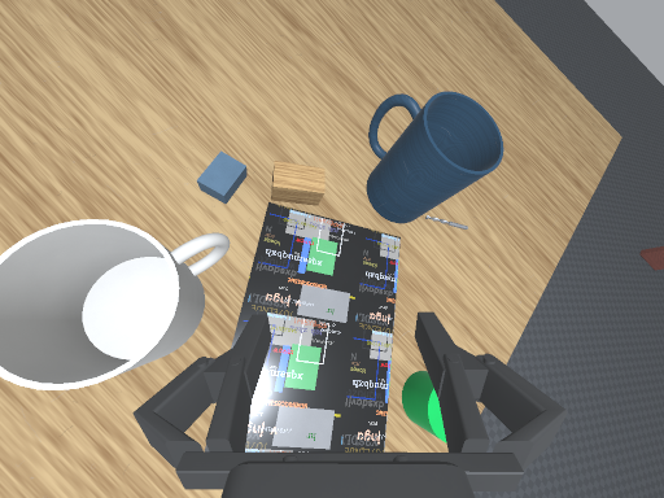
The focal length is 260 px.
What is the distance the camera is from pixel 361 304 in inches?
9.75

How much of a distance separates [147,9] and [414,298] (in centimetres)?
44.7

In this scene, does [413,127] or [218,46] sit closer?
[413,127]

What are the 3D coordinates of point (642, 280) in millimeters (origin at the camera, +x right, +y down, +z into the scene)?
(2150, 220, 1778)

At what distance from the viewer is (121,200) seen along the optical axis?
23.3 cm

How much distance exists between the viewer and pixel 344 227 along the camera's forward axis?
0.26 m

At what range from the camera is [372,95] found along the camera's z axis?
1.166ft

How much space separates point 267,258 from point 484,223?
0.30 metres

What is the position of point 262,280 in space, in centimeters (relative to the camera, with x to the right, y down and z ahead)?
(-6.1, 2.8, 22.8)

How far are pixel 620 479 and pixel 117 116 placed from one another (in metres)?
2.37

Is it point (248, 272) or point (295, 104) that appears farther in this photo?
point (295, 104)

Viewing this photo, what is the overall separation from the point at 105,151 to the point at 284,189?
169mm

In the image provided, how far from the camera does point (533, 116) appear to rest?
45.2cm

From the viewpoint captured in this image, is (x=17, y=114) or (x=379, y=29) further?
(x=379, y=29)

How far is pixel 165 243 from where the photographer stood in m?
0.23

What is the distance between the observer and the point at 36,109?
0.23 metres

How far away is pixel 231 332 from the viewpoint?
0.758 feet
